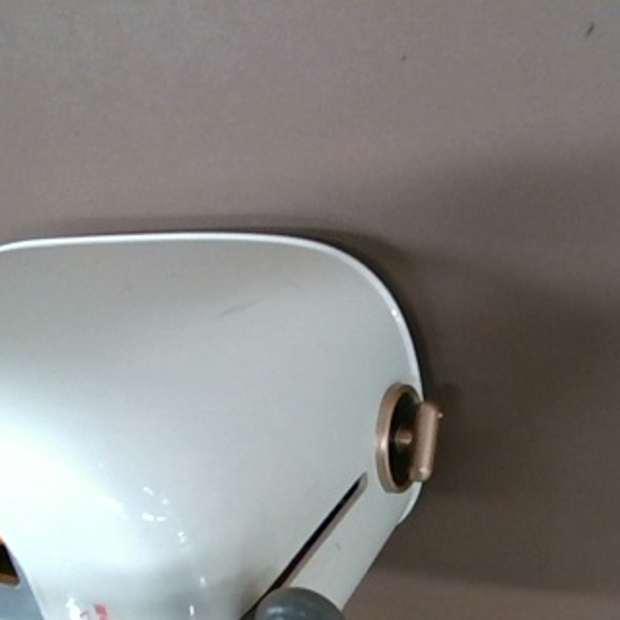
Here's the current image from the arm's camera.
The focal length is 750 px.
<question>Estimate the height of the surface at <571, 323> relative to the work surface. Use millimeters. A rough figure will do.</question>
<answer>0 millimeters</answer>
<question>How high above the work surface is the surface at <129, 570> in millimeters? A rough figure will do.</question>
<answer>158 millimeters</answer>
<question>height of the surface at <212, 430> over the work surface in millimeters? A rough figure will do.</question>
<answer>124 millimeters</answer>
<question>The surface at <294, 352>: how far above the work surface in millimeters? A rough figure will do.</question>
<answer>77 millimeters</answer>
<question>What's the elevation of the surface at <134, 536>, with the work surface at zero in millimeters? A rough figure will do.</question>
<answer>155 millimeters</answer>
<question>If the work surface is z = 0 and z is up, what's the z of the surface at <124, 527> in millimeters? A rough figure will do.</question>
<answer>156 millimeters</answer>
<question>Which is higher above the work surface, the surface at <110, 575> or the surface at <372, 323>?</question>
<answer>the surface at <110, 575></answer>
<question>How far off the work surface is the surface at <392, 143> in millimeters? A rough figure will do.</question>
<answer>0 millimeters</answer>
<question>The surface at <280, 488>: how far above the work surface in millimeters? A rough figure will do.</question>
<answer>114 millimeters</answer>
